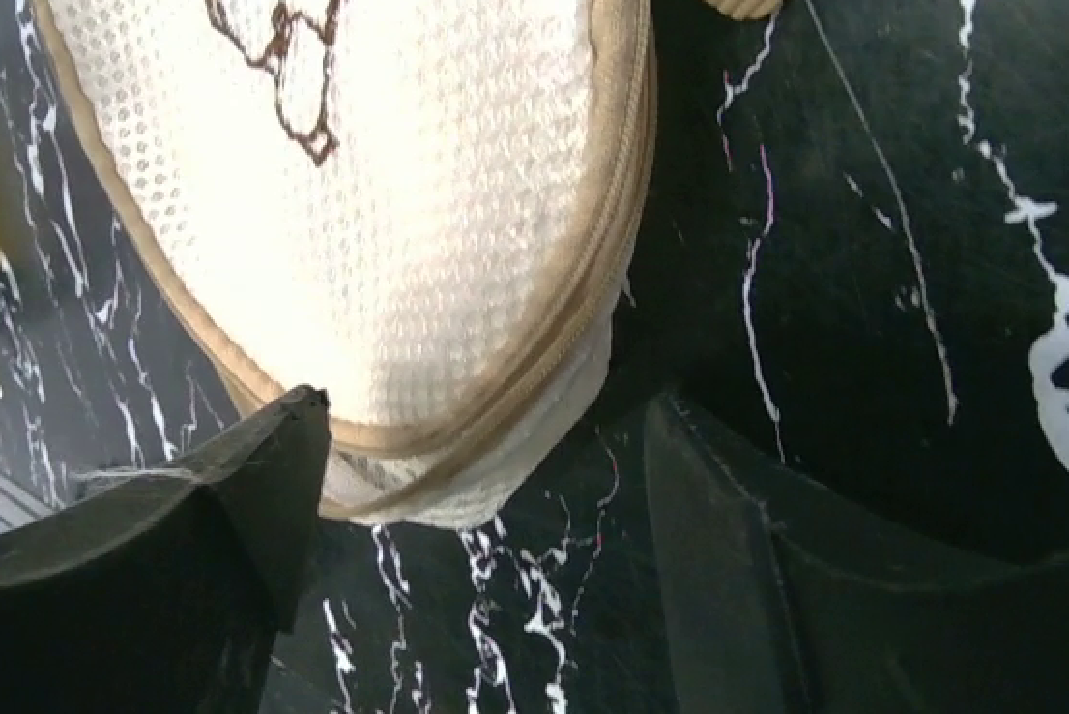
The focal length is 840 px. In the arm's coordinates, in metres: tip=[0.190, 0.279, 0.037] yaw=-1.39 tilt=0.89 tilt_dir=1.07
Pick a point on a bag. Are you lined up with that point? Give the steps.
Bag: at (345, 8)
Spot straight below the gripper: (481, 407)
Error right in the picture ≈ -0.028 m
Error up in the picture ≈ 0.066 m
Picture right, in the arm's axes = (cos(yaw), sin(yaw)) = (cos(-1.39), sin(-1.39)) = (0.180, -0.984)
Picture up, in the arm's axes = (-sin(yaw), cos(yaw)) = (0.984, 0.180)
Move = error right · picture right + error up · picture up = -0.028 · (0.180, -0.984) + 0.066 · (0.984, 0.180) = (0.060, 0.039) m
New position = tip + move = (0.190, 0.279) + (0.060, 0.039) = (0.250, 0.318) m
Length of the move = √(0.060² + 0.039²) = 0.072 m
Lined up (within 0.02 m)? 0.072 ≥ 0.02, so no
